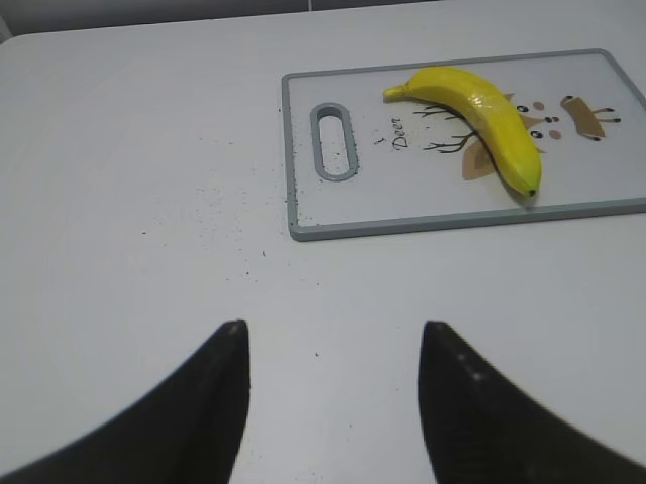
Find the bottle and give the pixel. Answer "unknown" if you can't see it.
unknown
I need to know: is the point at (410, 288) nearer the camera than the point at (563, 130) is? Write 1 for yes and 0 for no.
1
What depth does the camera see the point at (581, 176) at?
about 0.421m
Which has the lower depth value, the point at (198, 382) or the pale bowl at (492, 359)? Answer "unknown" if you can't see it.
unknown
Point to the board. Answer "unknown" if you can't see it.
(304, 216)
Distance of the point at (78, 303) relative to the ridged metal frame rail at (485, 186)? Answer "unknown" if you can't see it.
unknown
